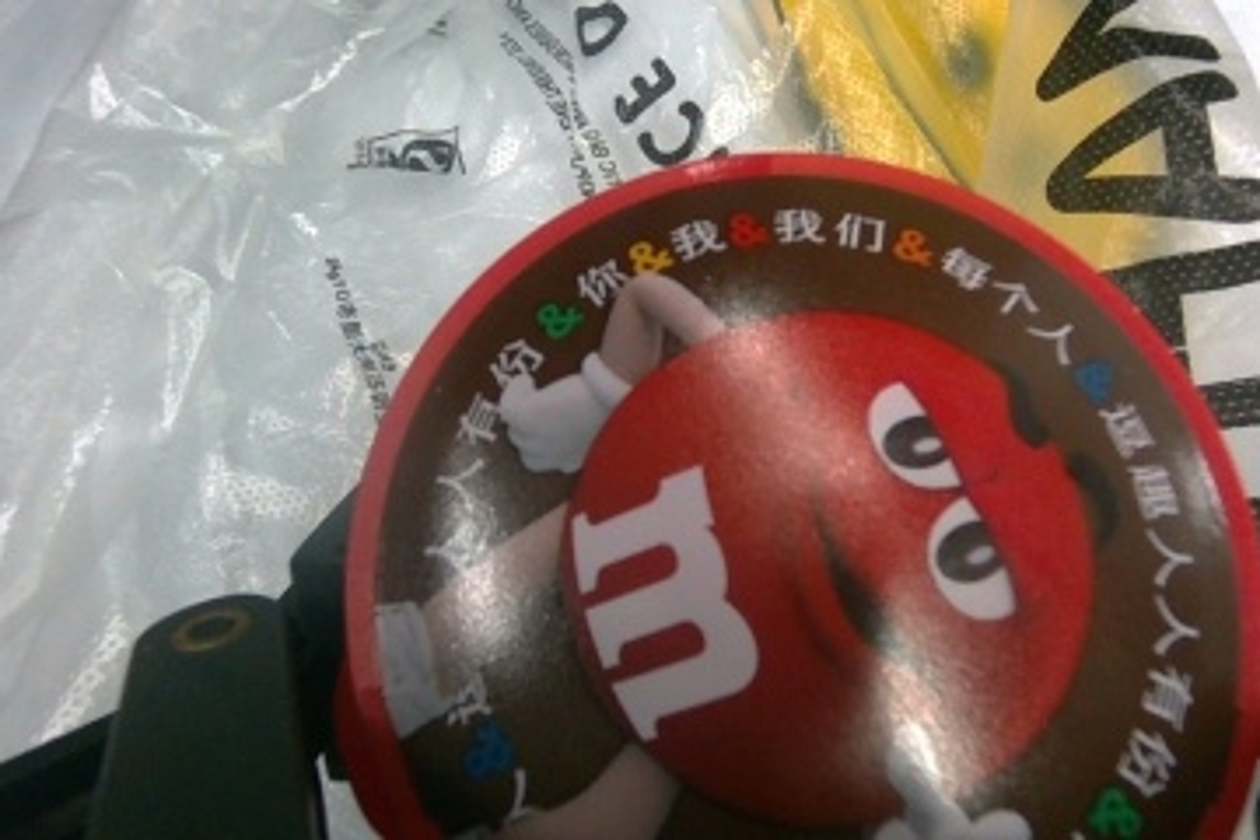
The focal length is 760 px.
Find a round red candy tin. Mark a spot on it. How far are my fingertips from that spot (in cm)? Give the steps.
Where the fingertips would meet: at (737, 463), depth ≈ 11.2 cm
Round red candy tin: at (810, 579), depth ≈ 4.6 cm
Forward = object depth - fingertip depth = 4.6 - 11.2 = -6.6 cm
Right of the fingertips ≈ -0.1 cm
Down from the fingertips ≈ 0.3 cm
Distance = √(forward² + right² + down²) = √((-6.6)² + (-0.1)² + 0.3²) = 6.6 cm
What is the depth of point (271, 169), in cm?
12.9
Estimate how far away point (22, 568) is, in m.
0.094
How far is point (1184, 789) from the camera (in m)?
0.044
